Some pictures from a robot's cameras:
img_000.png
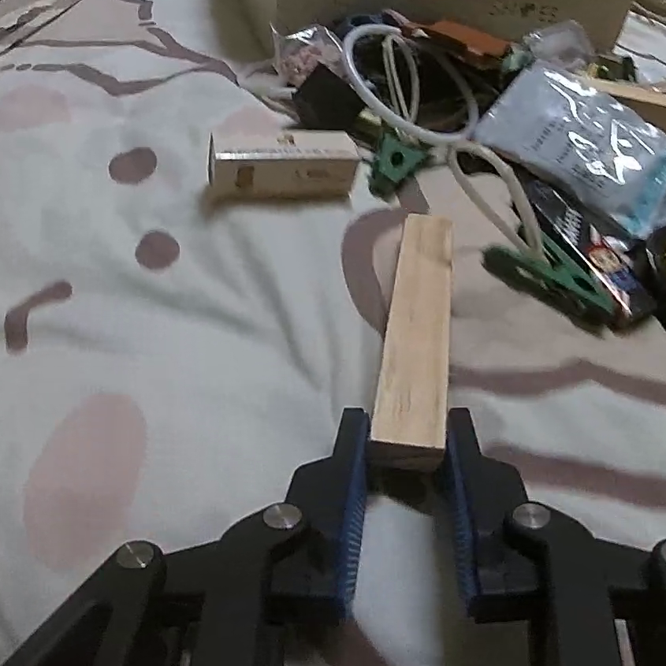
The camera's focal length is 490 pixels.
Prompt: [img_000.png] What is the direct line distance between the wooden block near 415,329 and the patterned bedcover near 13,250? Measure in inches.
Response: 5.5

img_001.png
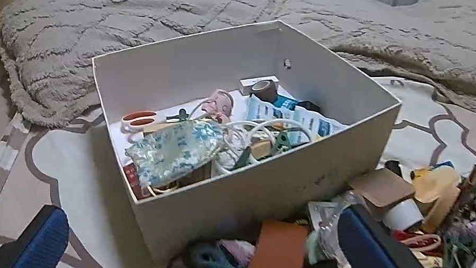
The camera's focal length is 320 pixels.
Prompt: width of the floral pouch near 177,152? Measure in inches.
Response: 4.2

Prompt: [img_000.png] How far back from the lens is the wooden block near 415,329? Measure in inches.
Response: 5.3

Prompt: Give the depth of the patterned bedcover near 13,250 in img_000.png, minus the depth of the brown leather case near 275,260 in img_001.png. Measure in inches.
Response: -4.9

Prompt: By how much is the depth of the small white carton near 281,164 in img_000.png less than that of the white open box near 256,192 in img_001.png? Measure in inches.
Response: 4.4

